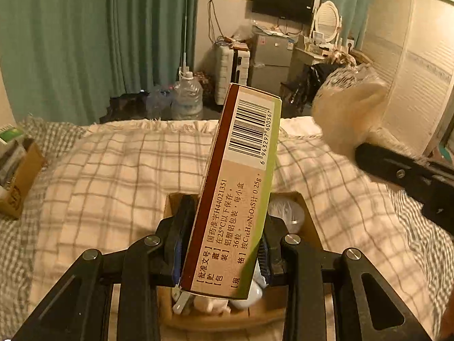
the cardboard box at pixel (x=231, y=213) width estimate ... 2.9 cm.
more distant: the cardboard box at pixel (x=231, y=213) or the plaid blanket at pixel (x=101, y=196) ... The plaid blanket.
